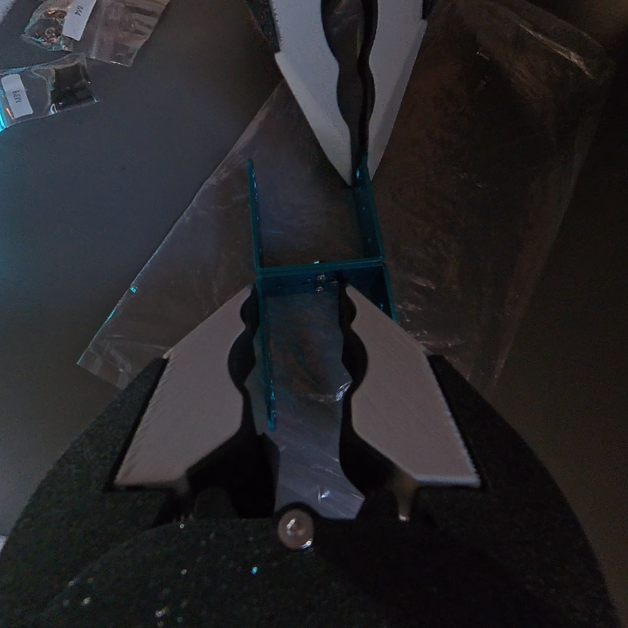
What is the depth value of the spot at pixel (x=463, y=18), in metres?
0.214 metres.
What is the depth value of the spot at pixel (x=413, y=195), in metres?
0.179 metres.
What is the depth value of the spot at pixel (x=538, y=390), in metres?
0.155 metres.
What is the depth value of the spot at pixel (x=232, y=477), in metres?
0.071 metres.
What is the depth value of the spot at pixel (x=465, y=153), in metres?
0.188 metres.
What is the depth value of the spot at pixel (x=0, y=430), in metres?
0.137 metres.
